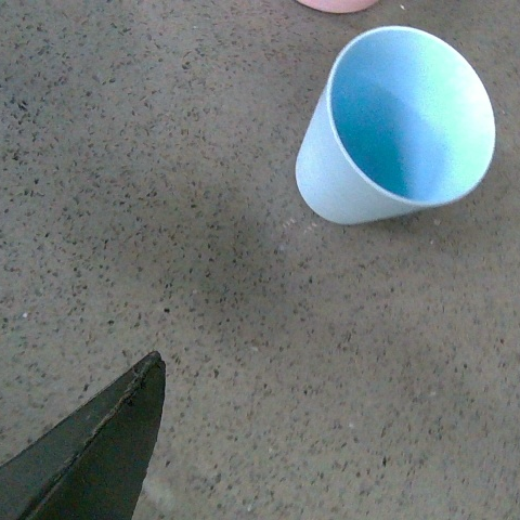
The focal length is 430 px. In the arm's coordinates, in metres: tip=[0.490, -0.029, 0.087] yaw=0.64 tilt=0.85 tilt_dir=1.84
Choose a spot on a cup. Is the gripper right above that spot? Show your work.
Cup: pixel (427, 161)
Going straight down, the gripper lands at: (223, 368)
Error right in the image ≈ 0.079 m
Error up in the image ≈ 0.098 m
Image right, in the arm's axes = (cos(yaw), sin(yaw)) = (cos(0.64), sin(0.64)) = (0.802, 0.597)
Image up, in the arm's axes = (-sin(yaw), cos(yaw)) = (-0.597, 0.802)
Move = error right × image right + error up × image up = 0.079 × (0.802, 0.597) + 0.098 × (-0.597, 0.802) = (0.005, 0.126) m
Target = tip + move = (0.490, -0.029) + (0.005, 0.126) = (0.495, 0.097) m
Distance to move = √(0.005² + 0.126²) = 0.126 m
Lined up (within 0.02 m)? 0.126 ≥ 0.02, so no
